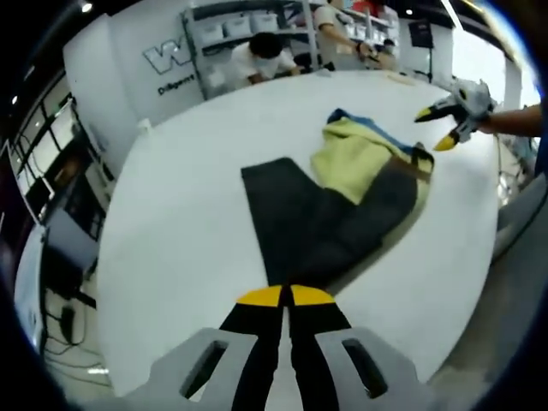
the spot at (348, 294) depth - 15.0 centimeters
